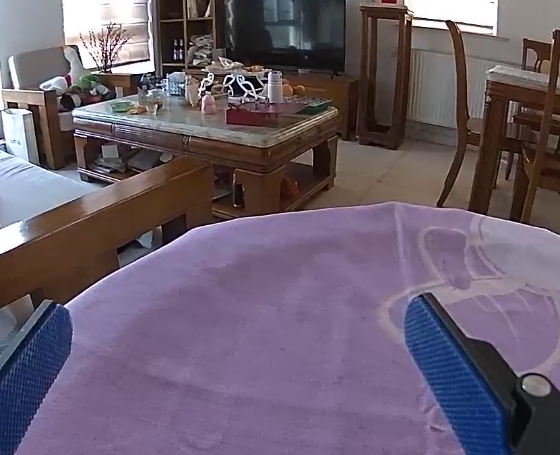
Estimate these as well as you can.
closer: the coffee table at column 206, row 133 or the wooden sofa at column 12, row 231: the wooden sofa
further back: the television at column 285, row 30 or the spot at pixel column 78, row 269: the television at column 285, row 30
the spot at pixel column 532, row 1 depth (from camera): 2.56 m
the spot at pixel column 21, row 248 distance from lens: 0.66 m
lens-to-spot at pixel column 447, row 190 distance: 2.19 m
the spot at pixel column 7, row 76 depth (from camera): 2.72 m
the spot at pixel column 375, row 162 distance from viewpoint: 2.85 m
